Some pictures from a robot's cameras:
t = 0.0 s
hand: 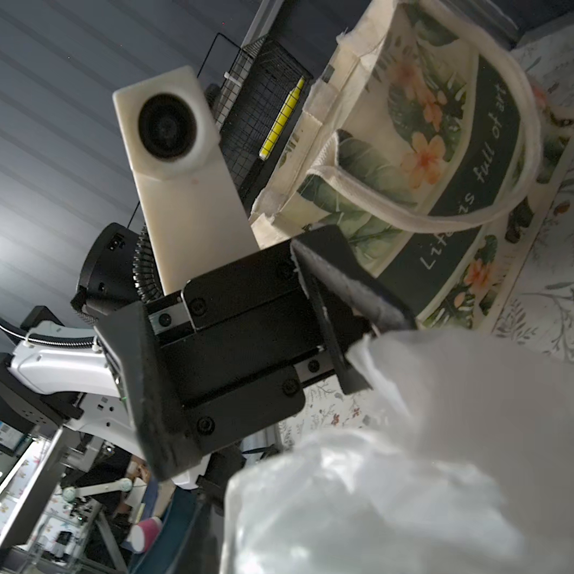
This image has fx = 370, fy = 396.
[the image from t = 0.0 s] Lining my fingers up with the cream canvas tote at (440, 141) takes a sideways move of 171 mm right.
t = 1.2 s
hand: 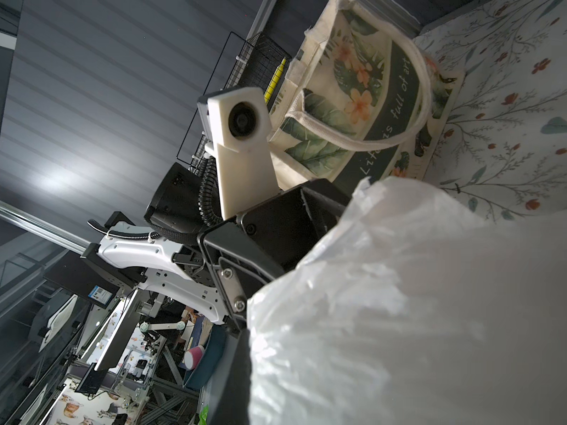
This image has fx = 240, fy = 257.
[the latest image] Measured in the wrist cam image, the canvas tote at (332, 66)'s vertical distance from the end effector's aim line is 100 mm up.
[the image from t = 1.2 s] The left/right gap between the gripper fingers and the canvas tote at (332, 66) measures 98 mm right.
